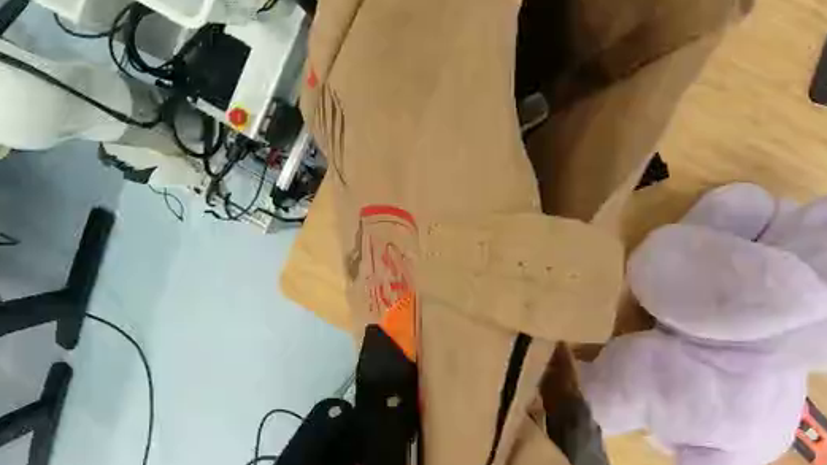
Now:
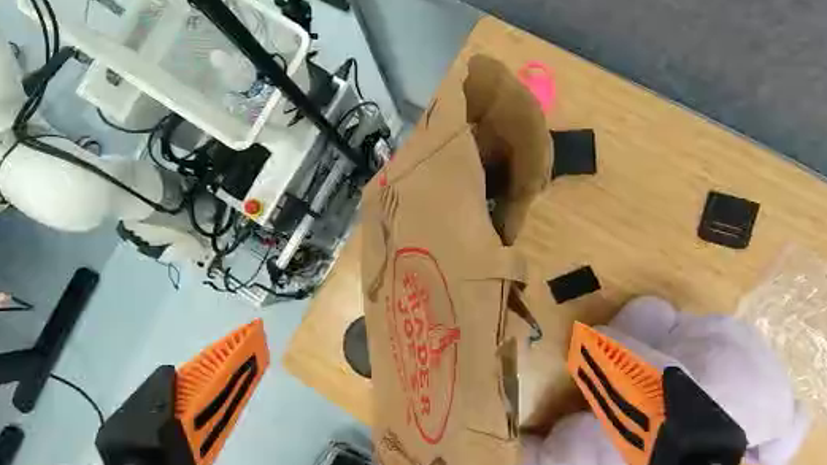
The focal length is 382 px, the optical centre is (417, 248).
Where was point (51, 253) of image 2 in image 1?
[62, 194]
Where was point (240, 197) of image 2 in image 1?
[223, 107]
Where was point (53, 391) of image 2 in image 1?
[90, 329]
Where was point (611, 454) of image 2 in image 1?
[682, 381]
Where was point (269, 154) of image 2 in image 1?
[248, 51]
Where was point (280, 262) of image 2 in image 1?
[281, 183]
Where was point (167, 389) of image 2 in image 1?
moved
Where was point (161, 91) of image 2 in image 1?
out of view
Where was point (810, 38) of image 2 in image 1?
out of view
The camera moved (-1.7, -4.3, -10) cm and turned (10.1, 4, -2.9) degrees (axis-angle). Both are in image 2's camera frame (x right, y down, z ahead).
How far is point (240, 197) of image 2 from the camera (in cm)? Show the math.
In image 1: (223, 107)
Lens distortion: small
Corrected for the turn = (223, 107) rotated by (-10.1, -4, 2.9) degrees = (205, 166)
Disparity in x = 205 - 240 = -35 px
Pixels from centre = 205 - 417 = -212 px
Depth = (focal length * move right - pixels from centre * move ahead) / disparity = (382 * (-1.7) - (-212) * (-10)) / (-35) = (-649.4 - 2120) / (-35) = -2769.4 / (-35) = 79.1 cm
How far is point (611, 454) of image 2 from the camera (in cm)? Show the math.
In image 1: (682, 381)
Lens distortion: small
Corrected for the turn = (682, 381) rotated by (-10.1, -4, 2.9) degrees = (655, 468)
Disparity in x = 655 - 611 = 44 px
Pixels from centre = 655 - 417 = 238 px
Depth = (focal length * move right - pixels from centre * move ahead) / disparity = (382 * (-1.7) - 238 * (-10)) / 44 = (-649.4 - (-2380)) / 44 = 1730.6 / 44 = 39.3 cm
